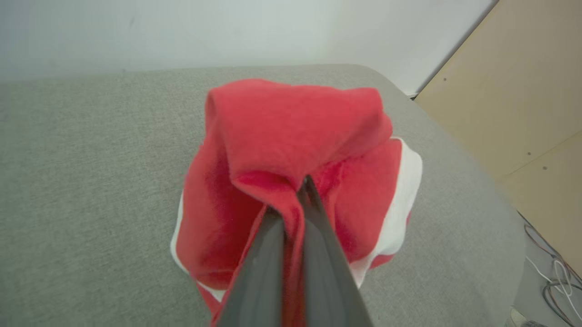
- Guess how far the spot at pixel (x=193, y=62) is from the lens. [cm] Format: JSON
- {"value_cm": 42.2}
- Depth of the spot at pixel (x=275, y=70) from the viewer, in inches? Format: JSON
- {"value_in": 14.3}
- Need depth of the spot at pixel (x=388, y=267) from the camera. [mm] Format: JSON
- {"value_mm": 208}
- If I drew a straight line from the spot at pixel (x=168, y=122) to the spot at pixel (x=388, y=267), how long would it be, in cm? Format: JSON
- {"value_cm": 25.4}
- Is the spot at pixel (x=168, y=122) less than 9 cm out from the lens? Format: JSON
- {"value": false}
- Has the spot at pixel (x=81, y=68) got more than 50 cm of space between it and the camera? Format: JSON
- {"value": false}
